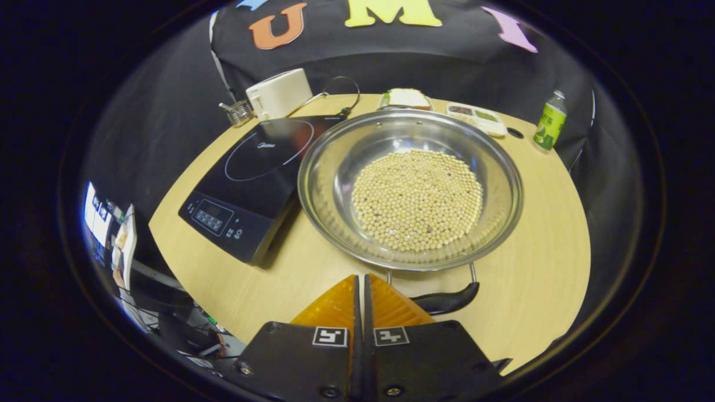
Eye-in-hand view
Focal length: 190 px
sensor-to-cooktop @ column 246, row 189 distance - 9.5 in
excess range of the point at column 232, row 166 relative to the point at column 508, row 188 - 4.0 in
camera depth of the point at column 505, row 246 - 7.4 in
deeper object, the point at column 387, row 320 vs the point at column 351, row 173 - The point at column 351, row 173
